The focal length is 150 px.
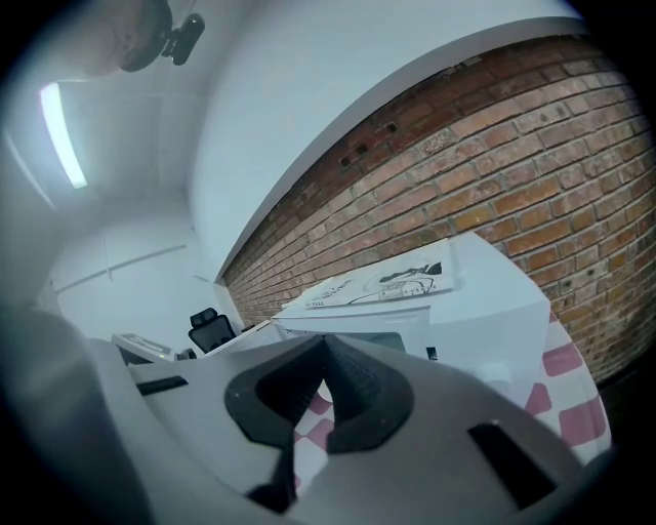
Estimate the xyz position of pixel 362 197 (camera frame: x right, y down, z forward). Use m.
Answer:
(0.119, -0.222, 0.512)

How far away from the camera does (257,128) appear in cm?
52.1

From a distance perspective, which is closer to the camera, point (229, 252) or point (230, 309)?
point (229, 252)

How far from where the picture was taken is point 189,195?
5.786 feet

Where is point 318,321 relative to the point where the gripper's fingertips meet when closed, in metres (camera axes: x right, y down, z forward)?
(-0.009, 0.045, 0.134)

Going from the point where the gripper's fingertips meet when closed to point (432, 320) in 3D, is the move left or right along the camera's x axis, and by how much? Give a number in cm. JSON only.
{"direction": "right", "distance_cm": 9.2}

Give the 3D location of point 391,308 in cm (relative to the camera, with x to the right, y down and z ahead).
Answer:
(6.8, 5.1, 15.7)

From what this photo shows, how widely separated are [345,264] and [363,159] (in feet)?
1.31

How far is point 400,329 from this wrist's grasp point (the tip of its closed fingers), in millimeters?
104

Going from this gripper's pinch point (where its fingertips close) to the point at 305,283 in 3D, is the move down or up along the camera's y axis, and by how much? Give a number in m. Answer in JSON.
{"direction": "down", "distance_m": 0.071}

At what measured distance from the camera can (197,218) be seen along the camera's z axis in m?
1.65

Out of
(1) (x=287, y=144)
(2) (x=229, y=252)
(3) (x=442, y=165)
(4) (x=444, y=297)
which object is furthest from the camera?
(2) (x=229, y=252)

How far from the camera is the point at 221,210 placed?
96.9 cm

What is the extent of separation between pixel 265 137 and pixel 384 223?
1.899 feet

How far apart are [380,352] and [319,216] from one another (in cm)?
62.3

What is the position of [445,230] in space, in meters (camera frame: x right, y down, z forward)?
(0.339, -0.089, 0.383)

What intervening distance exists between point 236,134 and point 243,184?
301 mm

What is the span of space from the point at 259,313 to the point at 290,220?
111.3 cm

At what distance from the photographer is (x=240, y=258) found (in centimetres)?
135.2

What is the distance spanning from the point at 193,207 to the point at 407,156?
2.54m

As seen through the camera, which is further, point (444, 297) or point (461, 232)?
point (461, 232)

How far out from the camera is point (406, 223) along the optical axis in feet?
1.47

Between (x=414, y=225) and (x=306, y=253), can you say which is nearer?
(x=414, y=225)

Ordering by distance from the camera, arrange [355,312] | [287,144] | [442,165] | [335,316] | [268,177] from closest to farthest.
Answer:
1. [355,312]
2. [335,316]
3. [442,165]
4. [287,144]
5. [268,177]

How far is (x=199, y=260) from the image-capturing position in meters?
1.97

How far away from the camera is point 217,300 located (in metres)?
2.00

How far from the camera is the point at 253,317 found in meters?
1.63
